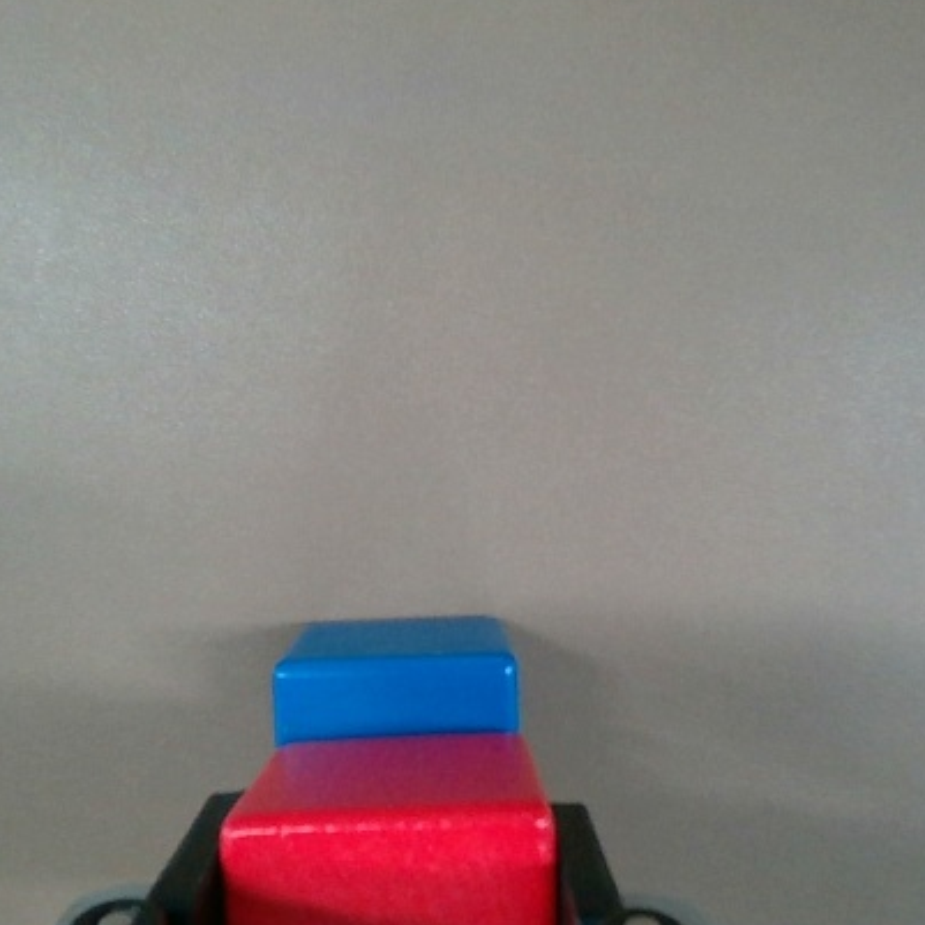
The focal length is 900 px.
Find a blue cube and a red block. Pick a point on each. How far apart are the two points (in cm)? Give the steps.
Blue cube: at (395, 677), depth ≈ 18.1 cm
Red block: at (386, 889), depth ≈ 13.2 cm
Offset across the image ≈ 2.3 cm
Depth offset = 18.1 - 13.2 = 4.9 cm
Total distance = sqrt(offset across the image^2 + depth offset^2) = sqrt(2.3^2 + 4.9^2) = 5.4 cm
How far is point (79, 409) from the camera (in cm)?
21.9
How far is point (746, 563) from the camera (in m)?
0.228
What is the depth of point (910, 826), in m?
0.234
